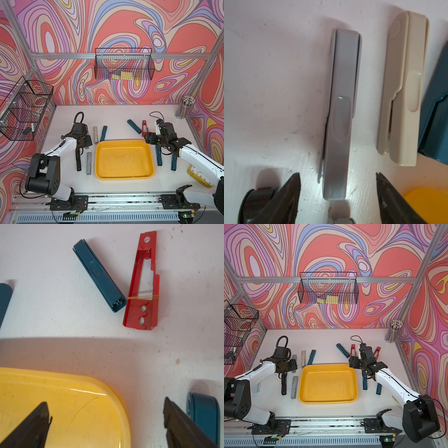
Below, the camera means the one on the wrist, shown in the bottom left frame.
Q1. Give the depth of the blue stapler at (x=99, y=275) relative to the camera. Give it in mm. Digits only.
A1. 243

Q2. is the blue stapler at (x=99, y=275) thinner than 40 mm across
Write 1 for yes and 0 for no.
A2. 1

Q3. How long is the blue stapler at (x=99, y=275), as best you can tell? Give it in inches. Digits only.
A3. 5.6

